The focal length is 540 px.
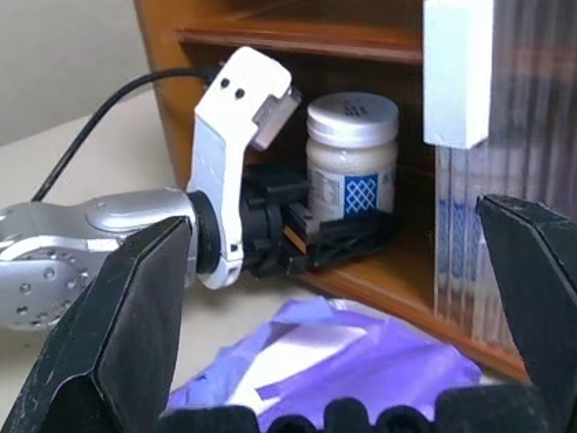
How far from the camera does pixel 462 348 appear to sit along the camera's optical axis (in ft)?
0.89

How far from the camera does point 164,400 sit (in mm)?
88

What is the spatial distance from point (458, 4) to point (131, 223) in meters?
0.17

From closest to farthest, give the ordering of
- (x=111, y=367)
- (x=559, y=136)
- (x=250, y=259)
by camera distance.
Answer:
(x=111, y=367) → (x=559, y=136) → (x=250, y=259)

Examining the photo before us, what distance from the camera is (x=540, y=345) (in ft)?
0.28

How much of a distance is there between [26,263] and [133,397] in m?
0.18

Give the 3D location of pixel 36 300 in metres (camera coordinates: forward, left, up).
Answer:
(0.241, 0.114, -0.038)

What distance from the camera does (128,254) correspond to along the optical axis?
0.289 ft

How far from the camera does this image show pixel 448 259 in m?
0.26

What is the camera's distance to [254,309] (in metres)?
0.35

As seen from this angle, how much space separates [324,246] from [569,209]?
0.424ft

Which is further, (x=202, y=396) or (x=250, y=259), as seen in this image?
(x=250, y=259)

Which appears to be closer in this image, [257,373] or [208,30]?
[257,373]

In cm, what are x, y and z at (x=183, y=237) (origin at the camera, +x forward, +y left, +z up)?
(10.9, 2.1, -0.4)

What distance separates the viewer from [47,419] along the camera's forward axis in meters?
0.06

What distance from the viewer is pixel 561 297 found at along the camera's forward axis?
0.08 m

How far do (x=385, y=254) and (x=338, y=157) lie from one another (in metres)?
0.08

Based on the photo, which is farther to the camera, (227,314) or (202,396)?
(227,314)

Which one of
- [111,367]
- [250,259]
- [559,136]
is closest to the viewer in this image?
[111,367]

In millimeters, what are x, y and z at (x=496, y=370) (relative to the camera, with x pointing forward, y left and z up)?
(267, -99, -73)

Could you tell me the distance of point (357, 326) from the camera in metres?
0.24

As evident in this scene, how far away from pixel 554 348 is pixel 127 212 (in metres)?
0.22
